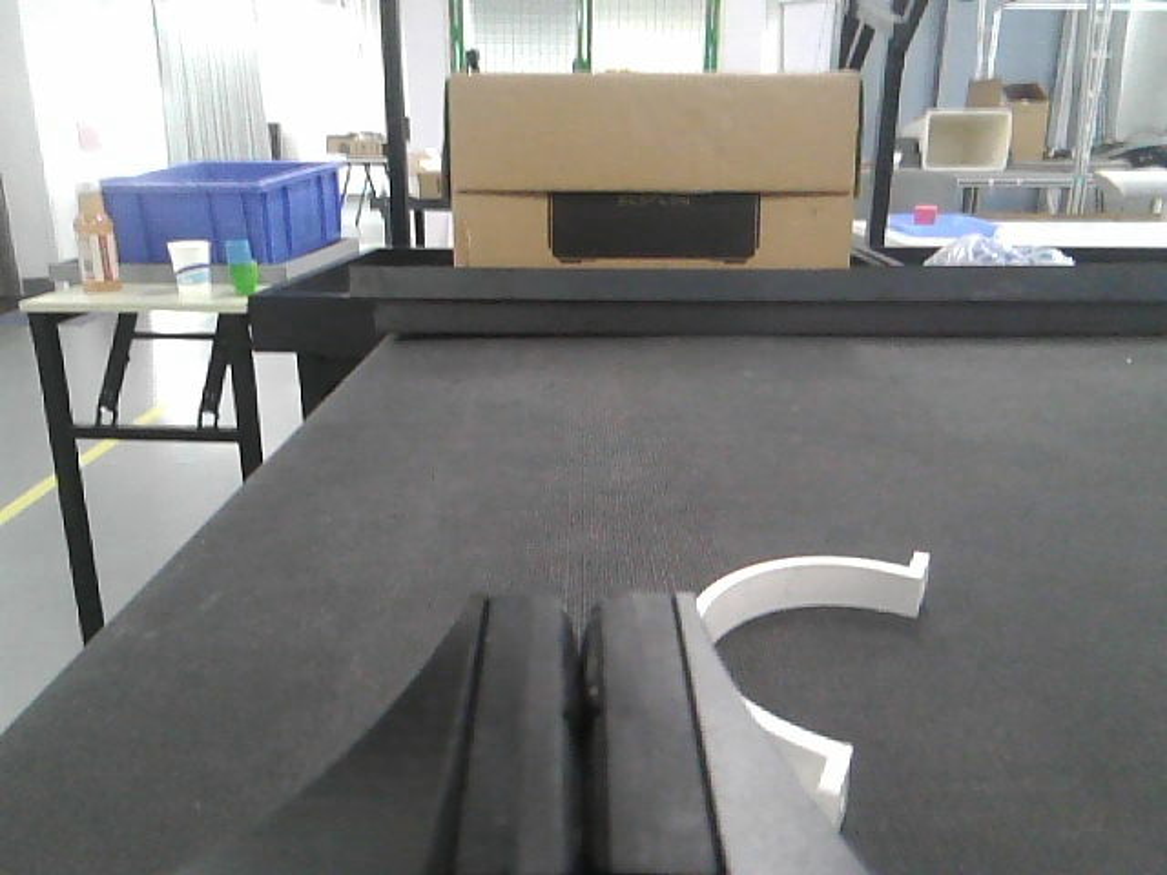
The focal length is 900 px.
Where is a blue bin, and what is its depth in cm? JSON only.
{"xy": [221, 206], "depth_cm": 158.0}
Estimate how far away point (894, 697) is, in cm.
39.1
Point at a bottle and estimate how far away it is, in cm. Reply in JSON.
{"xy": [93, 237], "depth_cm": 148.4}
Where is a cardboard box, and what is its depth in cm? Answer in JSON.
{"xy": [653, 166], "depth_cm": 101.0}
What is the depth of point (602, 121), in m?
1.001
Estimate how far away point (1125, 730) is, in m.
0.369
